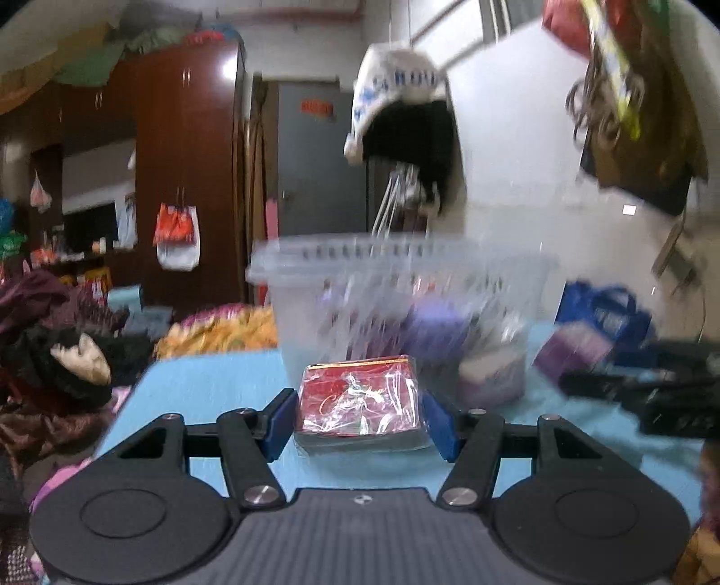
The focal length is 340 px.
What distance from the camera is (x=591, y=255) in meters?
0.735

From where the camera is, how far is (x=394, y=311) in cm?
26.0

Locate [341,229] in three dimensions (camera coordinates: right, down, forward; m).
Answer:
(-0.155, -0.756, 2.756)

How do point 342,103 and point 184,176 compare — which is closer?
point 184,176

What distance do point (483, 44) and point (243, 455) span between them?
154.0 cm

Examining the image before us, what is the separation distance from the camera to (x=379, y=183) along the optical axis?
2.622 meters

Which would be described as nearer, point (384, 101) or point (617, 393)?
point (617, 393)

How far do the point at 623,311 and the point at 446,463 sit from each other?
2.324 ft

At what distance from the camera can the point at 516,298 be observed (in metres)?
0.285

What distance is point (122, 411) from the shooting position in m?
0.254

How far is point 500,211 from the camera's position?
43.77 inches

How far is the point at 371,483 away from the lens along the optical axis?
0.197m

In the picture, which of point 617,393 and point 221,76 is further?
point 221,76

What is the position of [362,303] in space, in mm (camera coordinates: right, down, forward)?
(2, -12, 250)

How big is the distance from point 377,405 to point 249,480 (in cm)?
7.9

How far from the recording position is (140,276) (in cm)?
212.7

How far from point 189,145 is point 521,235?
7.254 feet

